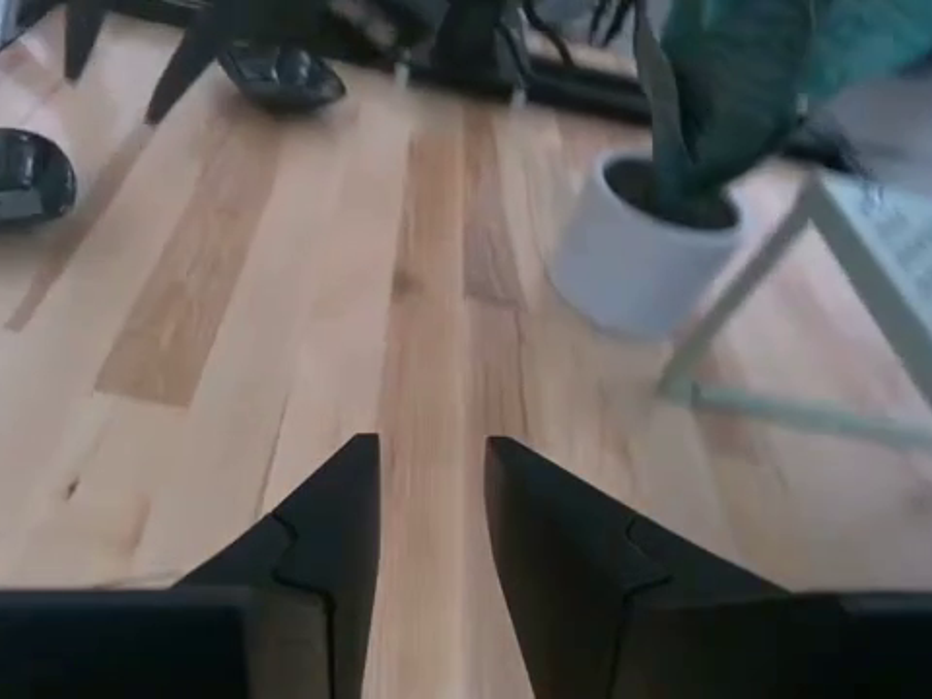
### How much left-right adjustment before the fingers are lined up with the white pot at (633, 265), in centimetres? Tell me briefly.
Maybe 13.3 cm to the right.

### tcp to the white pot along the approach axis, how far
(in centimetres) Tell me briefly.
About 25.0 cm.

